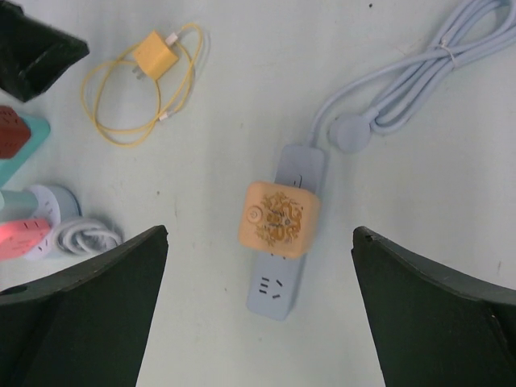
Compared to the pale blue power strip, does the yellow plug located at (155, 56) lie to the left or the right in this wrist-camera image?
right
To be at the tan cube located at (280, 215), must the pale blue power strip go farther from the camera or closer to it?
closer
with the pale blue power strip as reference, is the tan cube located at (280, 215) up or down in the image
down
